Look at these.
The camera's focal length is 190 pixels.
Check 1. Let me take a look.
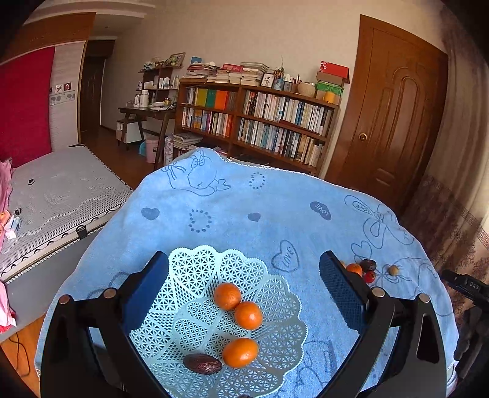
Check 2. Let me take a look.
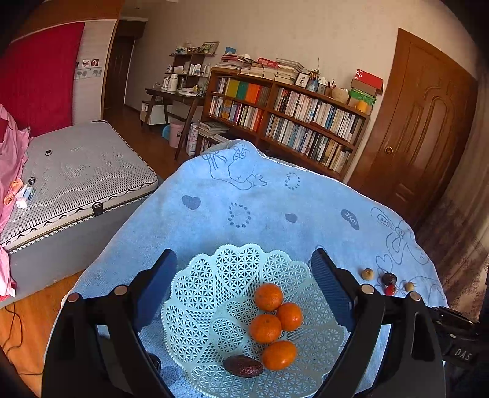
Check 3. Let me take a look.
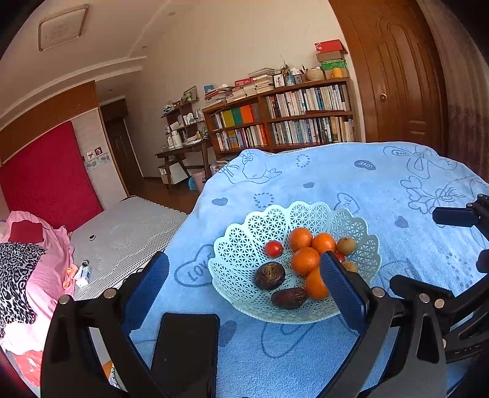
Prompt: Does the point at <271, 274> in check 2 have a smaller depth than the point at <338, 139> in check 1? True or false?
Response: True

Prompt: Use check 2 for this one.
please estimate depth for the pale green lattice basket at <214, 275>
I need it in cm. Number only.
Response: 23.5

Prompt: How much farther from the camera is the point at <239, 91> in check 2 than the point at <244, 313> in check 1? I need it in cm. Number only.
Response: 150.3

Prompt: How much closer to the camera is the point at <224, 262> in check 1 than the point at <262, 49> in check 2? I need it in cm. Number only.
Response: 118.3

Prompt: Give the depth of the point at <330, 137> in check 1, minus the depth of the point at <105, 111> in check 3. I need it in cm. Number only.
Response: -238.9

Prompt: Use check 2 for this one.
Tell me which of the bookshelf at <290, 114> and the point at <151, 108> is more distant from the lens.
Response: point at <151, 108>

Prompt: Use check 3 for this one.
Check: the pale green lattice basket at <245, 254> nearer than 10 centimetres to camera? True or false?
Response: False

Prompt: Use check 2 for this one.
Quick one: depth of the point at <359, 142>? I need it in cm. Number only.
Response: 116.2

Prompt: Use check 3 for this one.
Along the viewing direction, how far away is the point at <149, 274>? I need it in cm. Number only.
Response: 8.7

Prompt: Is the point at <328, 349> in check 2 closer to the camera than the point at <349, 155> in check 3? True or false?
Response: True

